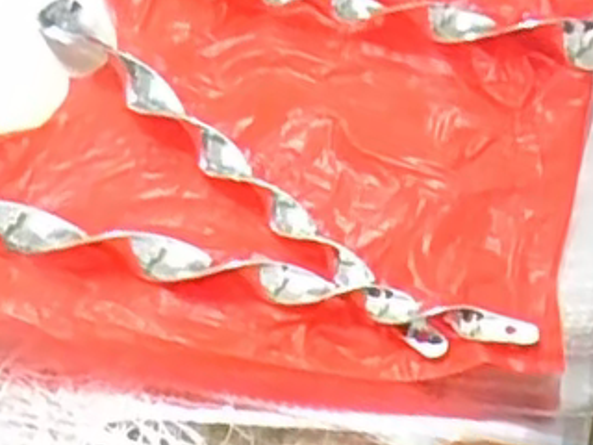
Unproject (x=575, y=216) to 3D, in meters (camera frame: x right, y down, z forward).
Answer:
(0.107, -0.002, 0.402)

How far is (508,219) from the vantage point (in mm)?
404

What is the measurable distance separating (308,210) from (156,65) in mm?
133

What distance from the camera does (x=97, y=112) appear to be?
0.494 m

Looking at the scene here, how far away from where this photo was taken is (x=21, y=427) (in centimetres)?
37.4

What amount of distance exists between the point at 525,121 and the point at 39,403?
221 mm

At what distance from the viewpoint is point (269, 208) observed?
0.422 metres

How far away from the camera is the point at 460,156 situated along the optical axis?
437 mm

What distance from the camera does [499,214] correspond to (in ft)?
1.331

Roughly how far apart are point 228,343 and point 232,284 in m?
0.028

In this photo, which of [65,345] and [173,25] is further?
[173,25]

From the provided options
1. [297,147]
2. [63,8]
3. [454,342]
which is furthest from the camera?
[63,8]

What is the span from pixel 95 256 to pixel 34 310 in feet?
0.113

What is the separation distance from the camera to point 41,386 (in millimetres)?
394

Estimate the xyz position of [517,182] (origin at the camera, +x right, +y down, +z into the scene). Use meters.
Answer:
(0.087, -0.016, 0.415)

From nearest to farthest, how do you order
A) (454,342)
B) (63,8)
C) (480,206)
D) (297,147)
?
(454,342) < (480,206) < (297,147) < (63,8)

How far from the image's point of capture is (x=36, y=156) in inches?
18.41

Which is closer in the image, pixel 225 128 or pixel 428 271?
pixel 428 271

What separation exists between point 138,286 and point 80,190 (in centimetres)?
6.8

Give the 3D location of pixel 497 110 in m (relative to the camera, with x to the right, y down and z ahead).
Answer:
(0.086, -0.048, 0.451)

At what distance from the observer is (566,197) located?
408mm

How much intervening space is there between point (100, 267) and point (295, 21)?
17.5 cm
